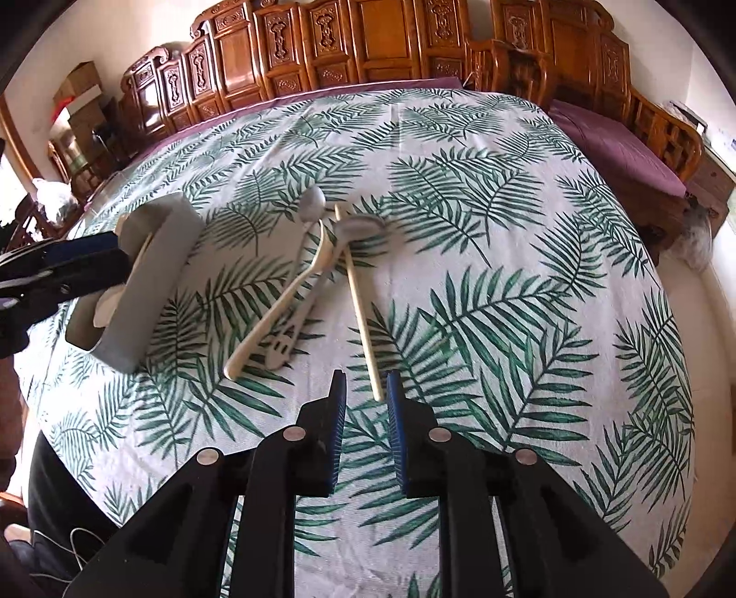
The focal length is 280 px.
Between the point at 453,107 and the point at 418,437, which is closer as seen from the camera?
the point at 418,437

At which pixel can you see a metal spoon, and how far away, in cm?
(314,203), 26.4 cm

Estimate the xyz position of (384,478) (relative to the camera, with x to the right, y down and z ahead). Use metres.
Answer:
(0.010, 0.098, 0.144)

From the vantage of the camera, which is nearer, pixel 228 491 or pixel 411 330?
pixel 228 491

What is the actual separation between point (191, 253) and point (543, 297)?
0.35m

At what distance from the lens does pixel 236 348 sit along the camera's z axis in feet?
0.66

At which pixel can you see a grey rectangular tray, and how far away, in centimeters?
[152,285], 22.0 centimeters

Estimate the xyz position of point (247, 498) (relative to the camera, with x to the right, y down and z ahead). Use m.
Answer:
(-0.028, 0.044, 0.051)

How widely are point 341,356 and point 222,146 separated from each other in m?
0.53

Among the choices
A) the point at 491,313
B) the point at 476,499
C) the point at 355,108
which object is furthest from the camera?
the point at 355,108

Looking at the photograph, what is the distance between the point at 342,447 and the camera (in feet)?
0.51

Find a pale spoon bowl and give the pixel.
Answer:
(104,311)

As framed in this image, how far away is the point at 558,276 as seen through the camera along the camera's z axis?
196 mm

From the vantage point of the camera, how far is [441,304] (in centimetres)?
19.9

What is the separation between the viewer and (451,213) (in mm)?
247

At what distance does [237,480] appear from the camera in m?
0.07

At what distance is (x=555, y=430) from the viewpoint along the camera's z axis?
140 millimetres

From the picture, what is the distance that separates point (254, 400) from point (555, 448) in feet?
0.67

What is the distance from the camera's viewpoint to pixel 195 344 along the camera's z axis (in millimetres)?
210

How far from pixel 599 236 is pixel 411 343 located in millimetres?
236

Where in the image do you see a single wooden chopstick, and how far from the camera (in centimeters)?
(358, 305), 20.4 centimeters
